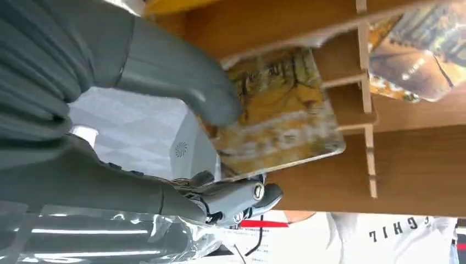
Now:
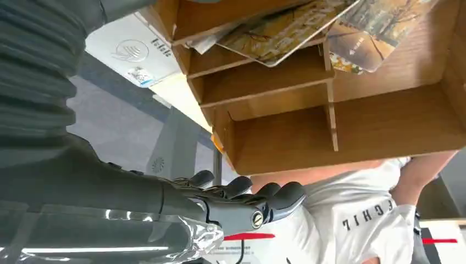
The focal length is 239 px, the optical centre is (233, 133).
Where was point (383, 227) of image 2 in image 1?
[416, 240]
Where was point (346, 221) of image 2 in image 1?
[373, 232]
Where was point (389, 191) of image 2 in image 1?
hidden
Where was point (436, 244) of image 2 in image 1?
out of view
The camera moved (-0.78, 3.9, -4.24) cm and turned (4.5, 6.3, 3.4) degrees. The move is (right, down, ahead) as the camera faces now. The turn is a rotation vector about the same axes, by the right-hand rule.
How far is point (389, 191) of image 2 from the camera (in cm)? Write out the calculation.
In image 1: hidden, so can't triangulate
Estimated depth ≈ 85.5 cm
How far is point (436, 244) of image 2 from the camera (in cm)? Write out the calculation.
In image 1: out of view, so can't triangulate
Estimated depth ≈ 324.7 cm
